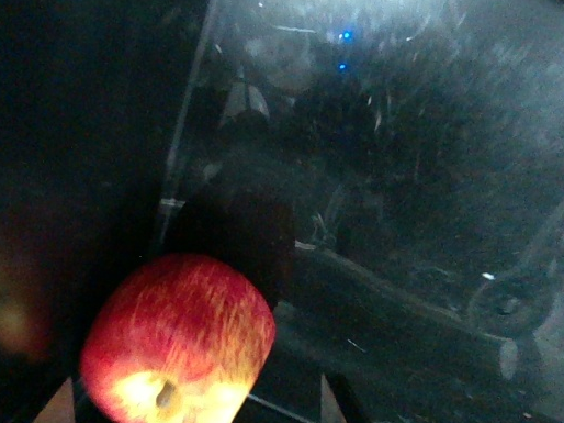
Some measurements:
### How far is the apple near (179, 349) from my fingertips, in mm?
About 24 mm

